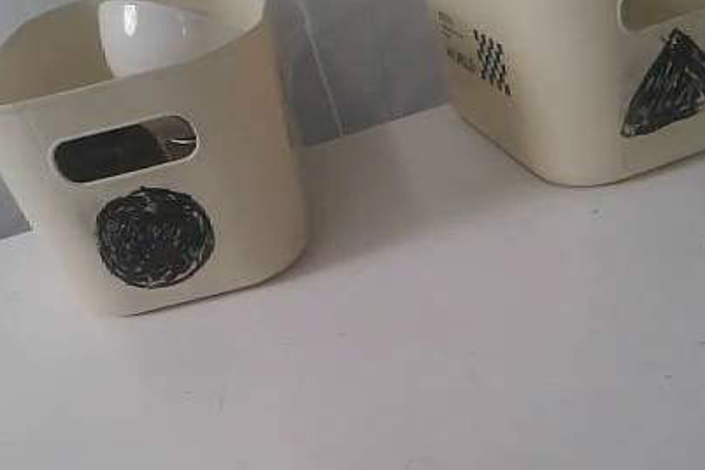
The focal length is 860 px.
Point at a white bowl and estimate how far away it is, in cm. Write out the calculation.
Location: (146, 37)
Edge pixels: (103, 41), (210, 16)
Apparent size = √((210 - 103)² + (41 - 16)²) = 110 px
Physical size ≈ 6.9 cm
Depth = focal length × physical size / apparent size = 860 × 6.9 / 110 = 53.9 cm
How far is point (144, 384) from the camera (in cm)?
46.4
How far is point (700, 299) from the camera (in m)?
0.414
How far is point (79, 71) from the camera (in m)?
0.640
